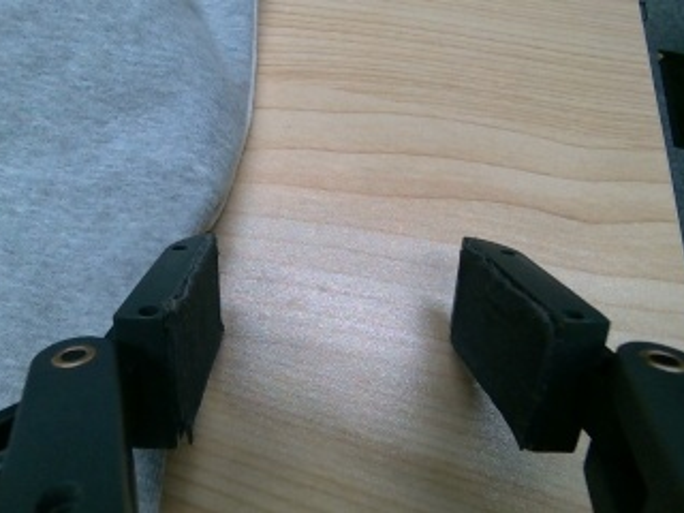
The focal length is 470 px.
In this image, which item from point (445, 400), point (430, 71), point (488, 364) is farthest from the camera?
point (430, 71)

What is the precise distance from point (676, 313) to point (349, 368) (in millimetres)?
83

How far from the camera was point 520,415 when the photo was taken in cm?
7.4

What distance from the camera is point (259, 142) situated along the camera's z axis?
13.6 cm

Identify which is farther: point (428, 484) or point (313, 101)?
point (313, 101)

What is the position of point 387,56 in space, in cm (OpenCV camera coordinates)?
(1.5, -6.8, 16.0)

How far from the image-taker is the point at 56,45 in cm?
12.5

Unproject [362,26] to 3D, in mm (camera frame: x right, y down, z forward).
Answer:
(7, -82, 166)

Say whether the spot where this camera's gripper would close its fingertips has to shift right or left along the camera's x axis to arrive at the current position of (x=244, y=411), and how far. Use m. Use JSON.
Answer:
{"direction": "left", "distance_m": 0.020}

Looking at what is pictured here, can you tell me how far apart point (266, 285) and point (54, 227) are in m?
0.056

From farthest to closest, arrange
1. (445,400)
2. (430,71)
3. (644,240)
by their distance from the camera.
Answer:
1. (430,71)
2. (644,240)
3. (445,400)

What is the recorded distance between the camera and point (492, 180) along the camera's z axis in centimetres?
13.7

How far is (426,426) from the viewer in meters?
0.102

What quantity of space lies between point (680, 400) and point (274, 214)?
0.092 metres

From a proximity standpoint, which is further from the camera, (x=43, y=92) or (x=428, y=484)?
(x=43, y=92)

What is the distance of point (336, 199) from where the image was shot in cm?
12.9

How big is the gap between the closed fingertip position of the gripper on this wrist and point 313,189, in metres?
0.031

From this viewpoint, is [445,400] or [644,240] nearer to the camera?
[445,400]

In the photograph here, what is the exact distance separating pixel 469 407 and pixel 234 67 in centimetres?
11.7

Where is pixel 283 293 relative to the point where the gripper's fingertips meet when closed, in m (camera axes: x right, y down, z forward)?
(-0.013, 0.003, 0.001)

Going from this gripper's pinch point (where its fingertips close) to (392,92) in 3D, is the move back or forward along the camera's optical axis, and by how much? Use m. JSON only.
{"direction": "forward", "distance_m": 0.039}

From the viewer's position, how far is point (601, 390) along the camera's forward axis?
0.225 feet

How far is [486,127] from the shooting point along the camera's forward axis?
5.80 inches

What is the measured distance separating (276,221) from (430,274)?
42 millimetres

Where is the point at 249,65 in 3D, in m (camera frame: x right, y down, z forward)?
(-0.030, -0.061, 0.145)

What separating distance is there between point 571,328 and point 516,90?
0.373 feet

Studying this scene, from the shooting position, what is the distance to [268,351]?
0.349 ft
